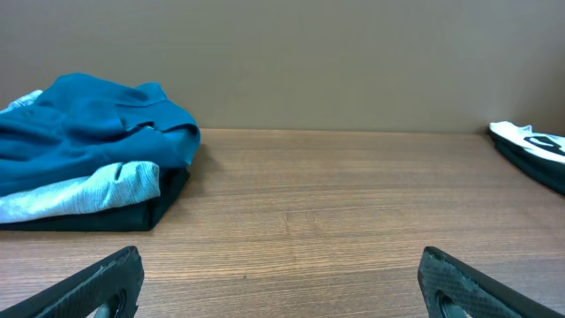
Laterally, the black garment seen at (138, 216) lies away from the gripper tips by 16.6 cm to the left.
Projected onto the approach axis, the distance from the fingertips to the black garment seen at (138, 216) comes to 19.4 cm.
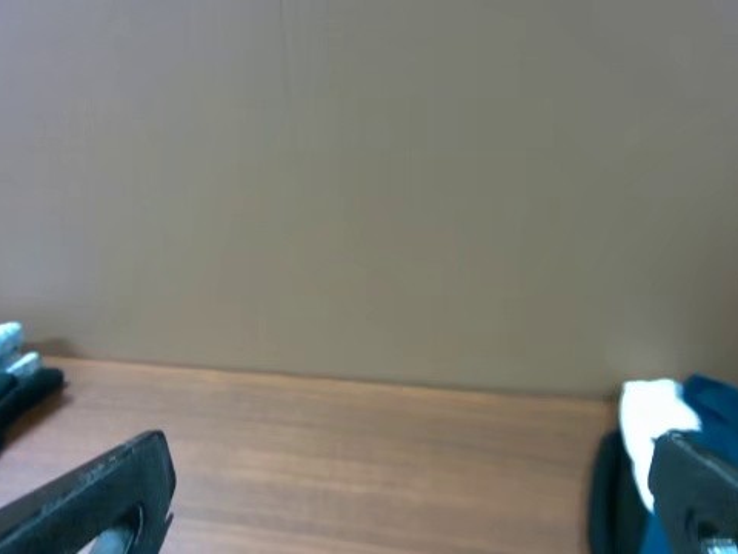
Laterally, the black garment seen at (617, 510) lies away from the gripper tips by 17.6 cm to the right.
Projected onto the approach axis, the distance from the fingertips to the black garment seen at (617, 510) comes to 25.2 cm.
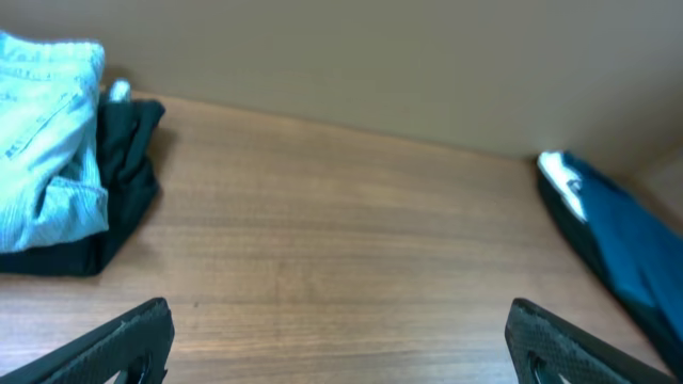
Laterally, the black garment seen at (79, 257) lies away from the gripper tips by 22.3 cm to the left.
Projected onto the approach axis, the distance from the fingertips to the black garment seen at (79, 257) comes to 16.6 cm.
